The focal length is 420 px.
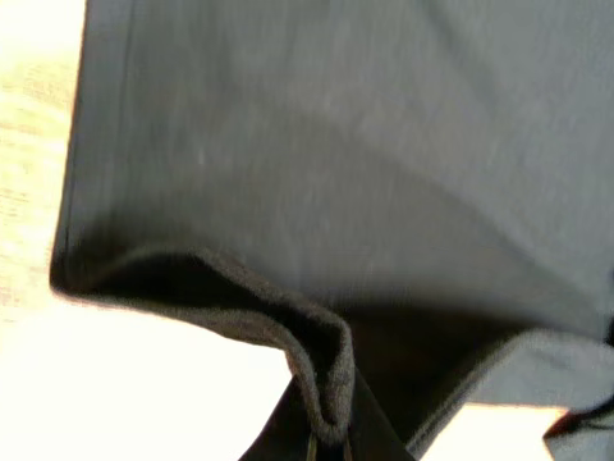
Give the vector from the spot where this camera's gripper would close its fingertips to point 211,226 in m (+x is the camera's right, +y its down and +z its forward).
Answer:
(-0.055, -0.036, 0.131)

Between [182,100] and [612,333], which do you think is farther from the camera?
[612,333]

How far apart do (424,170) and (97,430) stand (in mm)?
235

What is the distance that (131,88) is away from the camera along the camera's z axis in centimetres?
19.7

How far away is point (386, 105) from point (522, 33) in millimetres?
103

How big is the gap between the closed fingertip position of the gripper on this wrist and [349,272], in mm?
161

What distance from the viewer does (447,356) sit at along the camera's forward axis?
28.6 cm

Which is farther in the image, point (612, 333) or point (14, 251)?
point (612, 333)

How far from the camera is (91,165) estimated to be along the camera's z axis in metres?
0.20

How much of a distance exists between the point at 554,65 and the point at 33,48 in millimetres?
295

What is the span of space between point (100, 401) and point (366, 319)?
0.15m

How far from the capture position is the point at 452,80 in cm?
24.8

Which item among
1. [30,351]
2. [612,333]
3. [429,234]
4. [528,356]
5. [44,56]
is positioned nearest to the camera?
[44,56]

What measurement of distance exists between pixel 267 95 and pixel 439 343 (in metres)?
0.20

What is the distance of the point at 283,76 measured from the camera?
0.22m

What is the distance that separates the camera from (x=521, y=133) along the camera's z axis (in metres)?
0.27

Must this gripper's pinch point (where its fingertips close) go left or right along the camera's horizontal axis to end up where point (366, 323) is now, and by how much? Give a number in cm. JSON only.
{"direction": "right", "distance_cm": 3.3}

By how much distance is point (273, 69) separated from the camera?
0.22 m

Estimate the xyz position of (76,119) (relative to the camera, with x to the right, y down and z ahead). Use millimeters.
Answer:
(-104, -50, 193)

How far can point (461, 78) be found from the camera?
0.25m

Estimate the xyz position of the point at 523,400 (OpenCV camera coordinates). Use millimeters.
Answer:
(167, 130, 308)

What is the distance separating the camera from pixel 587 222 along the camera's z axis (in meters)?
0.30

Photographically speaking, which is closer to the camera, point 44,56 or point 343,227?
point 44,56

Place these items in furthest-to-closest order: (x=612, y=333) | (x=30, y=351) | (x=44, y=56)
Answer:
1. (x=612, y=333)
2. (x=30, y=351)
3. (x=44, y=56)

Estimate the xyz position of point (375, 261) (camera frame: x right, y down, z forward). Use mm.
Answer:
(43, 20, 258)

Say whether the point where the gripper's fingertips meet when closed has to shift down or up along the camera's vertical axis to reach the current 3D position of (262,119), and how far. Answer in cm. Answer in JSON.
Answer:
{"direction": "up", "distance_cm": 9.2}

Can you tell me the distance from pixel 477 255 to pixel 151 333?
0.21 m
